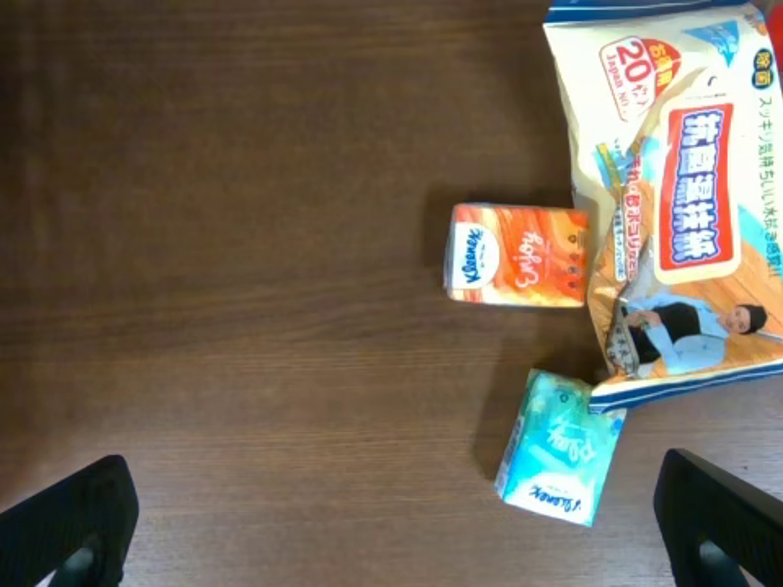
Relative to the gripper, is the orange tissue pack on the right or the left in this photo?

Right

Would advancing the gripper 13cm along its pointing direction carry the fingertips beyond the point level with the orange tissue pack?

No

